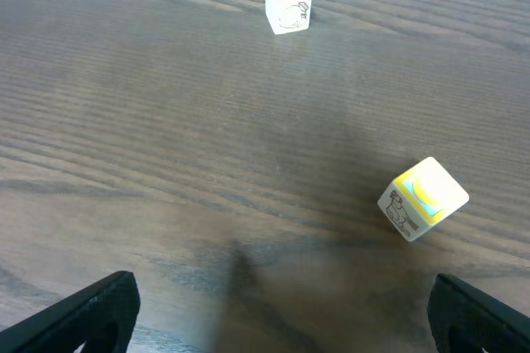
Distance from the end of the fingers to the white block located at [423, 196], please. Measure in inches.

4.0 in in a straight line.

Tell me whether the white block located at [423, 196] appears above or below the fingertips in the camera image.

In the camera image, the white block located at [423, 196] is above the fingertips.

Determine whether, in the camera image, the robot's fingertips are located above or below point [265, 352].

The robot's fingertips appear above point [265, 352] in the camera image.

